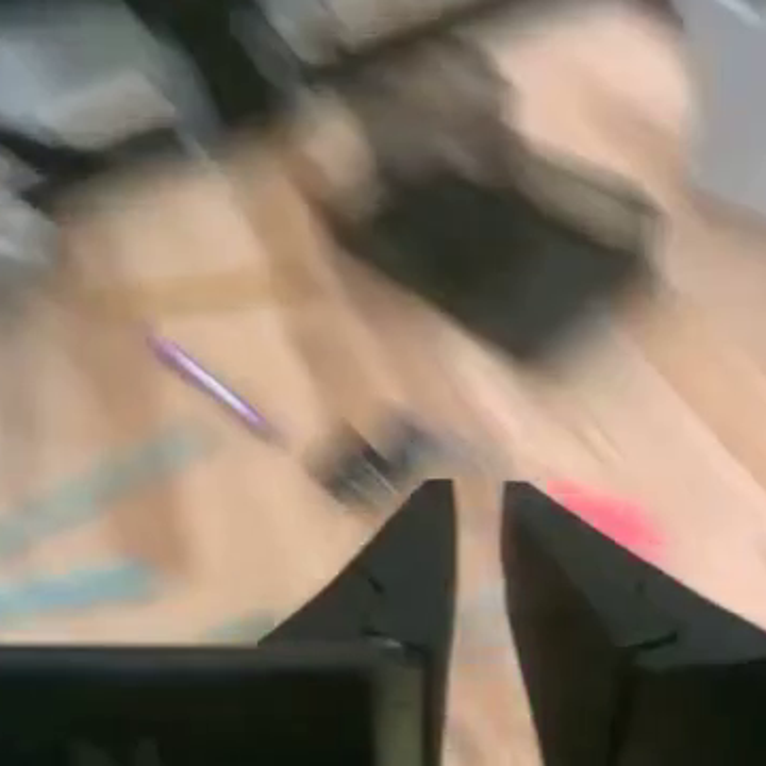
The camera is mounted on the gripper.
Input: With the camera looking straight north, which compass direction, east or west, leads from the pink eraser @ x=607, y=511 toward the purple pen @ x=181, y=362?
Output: West
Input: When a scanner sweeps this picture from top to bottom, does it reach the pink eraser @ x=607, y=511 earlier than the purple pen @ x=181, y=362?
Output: No
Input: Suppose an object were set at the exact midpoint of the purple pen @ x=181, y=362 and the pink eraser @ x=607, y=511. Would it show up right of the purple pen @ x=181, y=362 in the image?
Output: Yes
